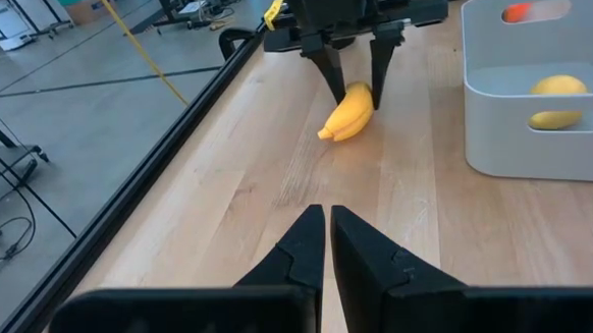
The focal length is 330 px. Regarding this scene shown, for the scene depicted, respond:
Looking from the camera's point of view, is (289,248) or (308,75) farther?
(308,75)

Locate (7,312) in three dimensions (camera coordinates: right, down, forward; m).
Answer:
(-1.168, 0.590, 1.334)

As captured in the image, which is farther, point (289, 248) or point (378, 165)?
point (378, 165)

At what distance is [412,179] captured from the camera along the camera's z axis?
29.0 cm

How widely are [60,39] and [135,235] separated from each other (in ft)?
19.17

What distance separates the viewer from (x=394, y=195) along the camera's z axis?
28.2 centimetres

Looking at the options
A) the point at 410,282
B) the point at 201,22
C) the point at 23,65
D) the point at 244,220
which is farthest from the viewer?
the point at 23,65

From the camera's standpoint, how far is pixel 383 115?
36.8 centimetres

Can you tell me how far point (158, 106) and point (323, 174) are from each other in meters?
2.43

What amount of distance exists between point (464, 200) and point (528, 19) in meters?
0.23

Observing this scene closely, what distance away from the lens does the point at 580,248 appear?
0.21 metres

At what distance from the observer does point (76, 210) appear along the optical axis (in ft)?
5.69

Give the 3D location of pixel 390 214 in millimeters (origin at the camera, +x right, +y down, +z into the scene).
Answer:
(77, 39, 269)

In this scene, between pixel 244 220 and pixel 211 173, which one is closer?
pixel 244 220

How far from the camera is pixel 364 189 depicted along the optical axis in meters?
0.30

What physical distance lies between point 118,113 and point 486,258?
9.182 ft

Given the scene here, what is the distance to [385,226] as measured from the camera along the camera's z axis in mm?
261

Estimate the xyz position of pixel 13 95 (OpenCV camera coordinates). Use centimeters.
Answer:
(-306.5, -77.2, 355.8)

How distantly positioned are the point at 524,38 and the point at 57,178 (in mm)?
2419

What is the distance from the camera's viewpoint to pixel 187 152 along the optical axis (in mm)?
413

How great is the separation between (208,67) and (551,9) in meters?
2.76

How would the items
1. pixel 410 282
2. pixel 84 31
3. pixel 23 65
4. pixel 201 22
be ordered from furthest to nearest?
pixel 84 31 > pixel 23 65 > pixel 201 22 > pixel 410 282

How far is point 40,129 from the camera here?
8.789 feet
